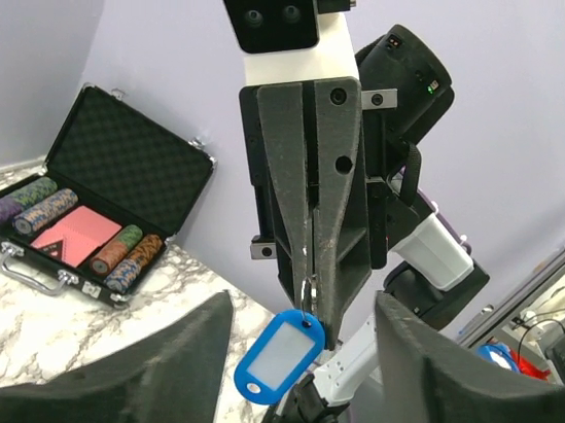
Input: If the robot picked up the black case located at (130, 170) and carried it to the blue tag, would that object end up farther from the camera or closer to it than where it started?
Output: Closer.
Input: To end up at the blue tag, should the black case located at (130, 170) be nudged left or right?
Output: Right.
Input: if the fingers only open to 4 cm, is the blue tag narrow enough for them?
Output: Yes.
